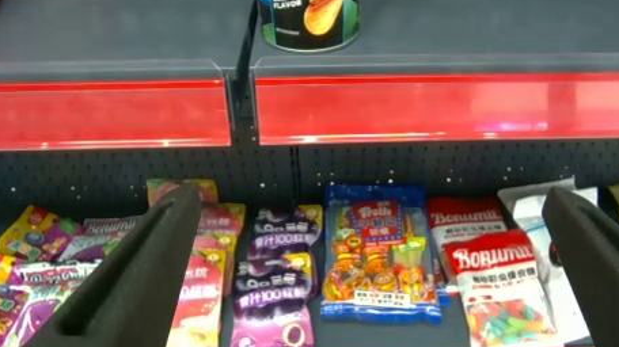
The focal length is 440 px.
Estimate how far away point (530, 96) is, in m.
0.261
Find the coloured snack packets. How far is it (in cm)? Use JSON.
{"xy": [376, 252], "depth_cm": 62.4}
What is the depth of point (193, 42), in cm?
28.1
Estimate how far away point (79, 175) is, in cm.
69.7
